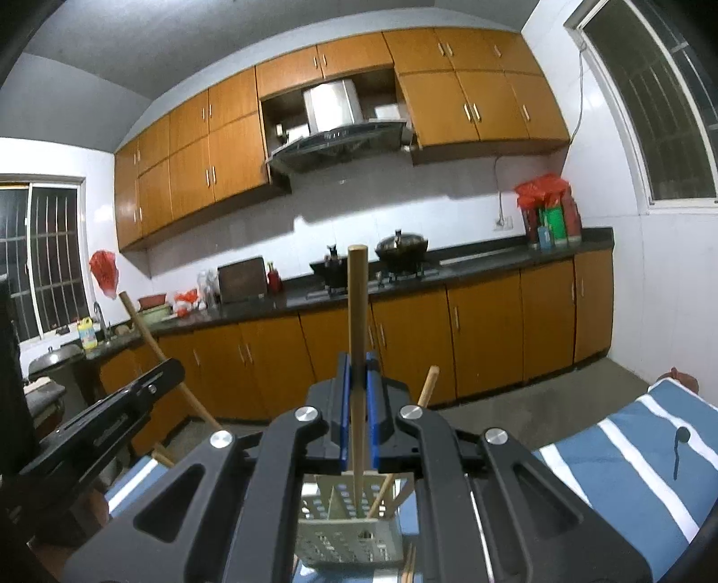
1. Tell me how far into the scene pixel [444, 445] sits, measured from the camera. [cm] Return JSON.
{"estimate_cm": 6.4}
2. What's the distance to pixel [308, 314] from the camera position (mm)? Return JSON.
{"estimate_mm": 1429}
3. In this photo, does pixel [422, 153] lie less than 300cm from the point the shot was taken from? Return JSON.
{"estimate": true}
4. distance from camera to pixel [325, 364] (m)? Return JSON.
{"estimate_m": 1.470}
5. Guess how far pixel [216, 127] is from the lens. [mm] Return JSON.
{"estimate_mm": 1498}
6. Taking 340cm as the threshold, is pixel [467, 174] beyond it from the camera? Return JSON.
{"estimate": false}
